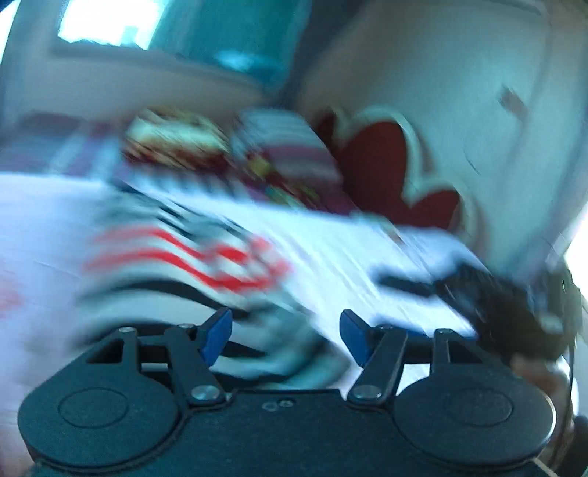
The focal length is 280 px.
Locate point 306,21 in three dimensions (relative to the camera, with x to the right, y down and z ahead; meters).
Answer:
(0.126, -1.465, 1.291)

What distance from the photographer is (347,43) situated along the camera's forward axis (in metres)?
1.520

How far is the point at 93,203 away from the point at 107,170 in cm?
75.6

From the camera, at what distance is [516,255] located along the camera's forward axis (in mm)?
825

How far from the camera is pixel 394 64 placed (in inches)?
53.66

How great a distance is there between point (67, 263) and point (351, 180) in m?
1.570

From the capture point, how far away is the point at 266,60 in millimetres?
1603

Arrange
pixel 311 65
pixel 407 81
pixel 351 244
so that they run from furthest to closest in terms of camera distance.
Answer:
pixel 311 65 → pixel 407 81 → pixel 351 244

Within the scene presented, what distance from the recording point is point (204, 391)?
60 mm

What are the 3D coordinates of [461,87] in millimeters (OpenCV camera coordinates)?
(912, -847, 1017)

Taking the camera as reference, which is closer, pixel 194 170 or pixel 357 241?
pixel 357 241

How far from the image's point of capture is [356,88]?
163.7 cm

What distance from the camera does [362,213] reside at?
57.36 inches

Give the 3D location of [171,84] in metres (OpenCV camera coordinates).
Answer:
(-0.695, -0.984, 1.309)

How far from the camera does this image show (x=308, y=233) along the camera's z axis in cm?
45.4

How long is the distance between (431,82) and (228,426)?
170.7 centimetres

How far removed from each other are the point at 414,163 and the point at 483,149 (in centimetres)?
37.7

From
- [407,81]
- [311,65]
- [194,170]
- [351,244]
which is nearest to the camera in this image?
[351,244]

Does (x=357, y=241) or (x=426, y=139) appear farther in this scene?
(x=426, y=139)

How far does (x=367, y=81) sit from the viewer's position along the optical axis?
1558 millimetres

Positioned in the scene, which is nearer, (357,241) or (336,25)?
(357,241)

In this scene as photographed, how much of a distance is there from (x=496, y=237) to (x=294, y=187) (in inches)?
39.03

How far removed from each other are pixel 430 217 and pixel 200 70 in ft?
5.063
